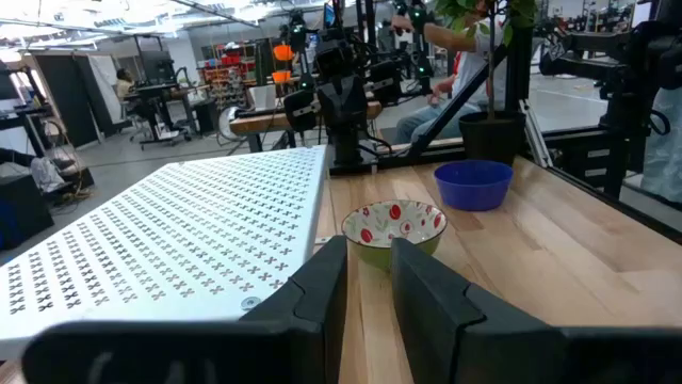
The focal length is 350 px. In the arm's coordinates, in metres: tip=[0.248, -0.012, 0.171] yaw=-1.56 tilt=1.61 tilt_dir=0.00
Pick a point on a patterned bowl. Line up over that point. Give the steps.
Patterned bowl: pixel (412, 220)
Spot straight below the gripper: below the image
Gap right in the image ≈ 0.061 m
Gap up in the image ≈ 0.298 m
Image right, in the arm's axes = (cos(yaw), sin(yaw)) = (cos(-1.56), sin(-1.56)) = (0.011, -1.000)
Image up, in the arm's axes = (-sin(yaw), cos(yaw)) = (1.000, 0.011)
Move = gap right * image right + gap up * image up = 0.061 * (0.011, -1.000) + 0.298 * (1.000, 0.011) = (0.299, -0.058) m
Goal = tip + move = (0.248, -0.012) + (0.299, -0.058) = (0.547, -0.070) m
Length of the move = sqrt(0.299^2 + (-0.058)^2) = 0.305 m
Lined up before moving (within 0.02 m)? 0.305 >= 0.02, so no
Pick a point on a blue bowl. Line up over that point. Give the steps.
Blue bowl: pixel (463, 193)
Spot straight below the gripper: below the image
Gap right in the image ≈ 0.143 m
Gap up in the image ≈ 0.358 m
Image right, in the arm's axes = (cos(yaw), sin(yaw)) = (cos(-1.56), sin(-1.56)) = (0.011, -1.000)
Image up, in the arm's axes = (-sin(yaw), cos(yaw)) = (1.000, 0.011)
Move = gap right * image right + gap up * image up = 0.143 * (0.011, -1.000) + 0.358 * (1.000, 0.011) = (0.360, -0.139) m
Goal = tip + move = (0.248, -0.012) + (0.360, -0.139) = (0.608, -0.151) m
Length of the move = sqrt(0.360^2 + (-0.139)^2) = 0.386 m
Lined up before moving (within 0.02 m)? 0.386 >= 0.02, so no
